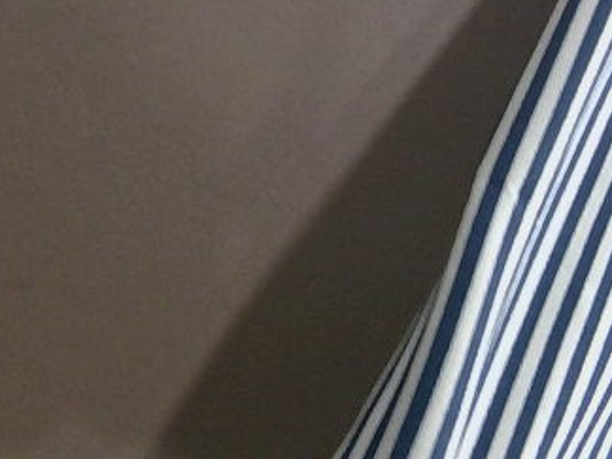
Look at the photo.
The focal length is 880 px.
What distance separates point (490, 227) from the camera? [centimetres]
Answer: 18.2 cm
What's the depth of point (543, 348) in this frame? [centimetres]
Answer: 19.4 cm
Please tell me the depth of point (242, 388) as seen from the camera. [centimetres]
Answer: 19.2 cm
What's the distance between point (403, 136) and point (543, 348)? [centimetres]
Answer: 5.6 cm
